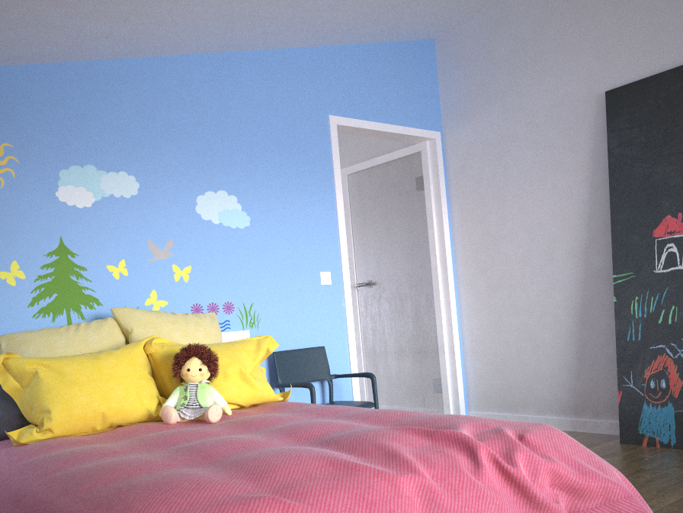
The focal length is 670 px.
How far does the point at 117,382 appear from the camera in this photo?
2620 millimetres

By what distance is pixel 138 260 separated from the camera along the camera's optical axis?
11.4 ft

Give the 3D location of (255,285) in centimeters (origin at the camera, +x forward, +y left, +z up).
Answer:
(388, 49, -17)

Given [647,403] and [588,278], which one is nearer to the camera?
[647,403]

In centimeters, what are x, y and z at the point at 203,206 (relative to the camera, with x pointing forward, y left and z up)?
(374, 76, 27)

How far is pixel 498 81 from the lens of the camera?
468 centimetres

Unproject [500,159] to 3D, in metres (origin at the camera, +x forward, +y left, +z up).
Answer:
(4.66, -1.08, 0.65)

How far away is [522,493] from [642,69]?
2965 millimetres

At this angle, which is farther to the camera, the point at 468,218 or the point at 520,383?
the point at 468,218

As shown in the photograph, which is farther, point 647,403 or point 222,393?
point 647,403

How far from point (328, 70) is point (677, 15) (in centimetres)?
200

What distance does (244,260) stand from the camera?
3856 millimetres

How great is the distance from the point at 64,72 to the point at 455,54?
2.76m

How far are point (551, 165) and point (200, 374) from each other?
2.73m

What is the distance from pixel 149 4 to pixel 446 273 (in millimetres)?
2780

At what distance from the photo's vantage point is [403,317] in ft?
17.0

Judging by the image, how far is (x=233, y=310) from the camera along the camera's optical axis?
3.77 m

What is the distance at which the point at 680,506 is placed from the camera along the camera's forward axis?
2.53m

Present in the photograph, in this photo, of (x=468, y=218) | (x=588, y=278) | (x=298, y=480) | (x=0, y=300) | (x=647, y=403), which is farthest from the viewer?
(x=468, y=218)

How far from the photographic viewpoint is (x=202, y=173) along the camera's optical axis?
12.4ft

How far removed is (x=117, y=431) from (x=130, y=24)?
1822mm

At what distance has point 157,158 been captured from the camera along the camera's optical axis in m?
3.61

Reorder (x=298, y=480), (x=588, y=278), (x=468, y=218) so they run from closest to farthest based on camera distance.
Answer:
(x=298, y=480) < (x=588, y=278) < (x=468, y=218)
